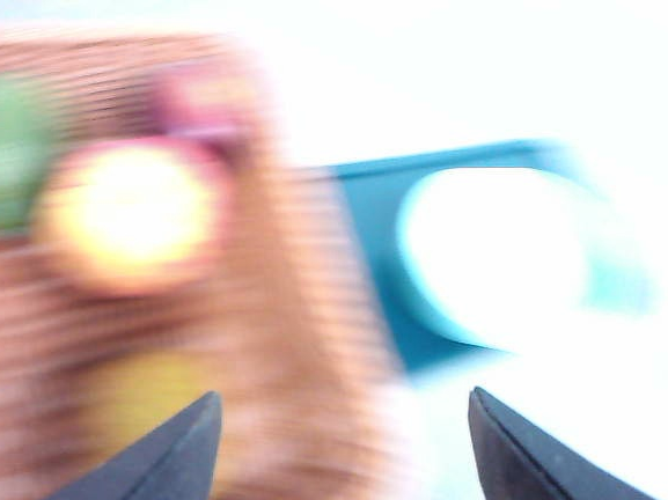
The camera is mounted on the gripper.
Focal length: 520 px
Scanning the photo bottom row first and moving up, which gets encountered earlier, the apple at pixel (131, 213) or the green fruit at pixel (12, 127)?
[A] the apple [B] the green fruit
[A] the apple
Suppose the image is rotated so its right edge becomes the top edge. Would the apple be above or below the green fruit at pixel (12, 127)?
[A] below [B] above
[B] above
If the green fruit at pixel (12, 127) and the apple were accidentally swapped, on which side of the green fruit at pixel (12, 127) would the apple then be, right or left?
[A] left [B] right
[A] left
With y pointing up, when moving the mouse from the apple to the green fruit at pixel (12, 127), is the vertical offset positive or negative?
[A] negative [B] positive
[B] positive
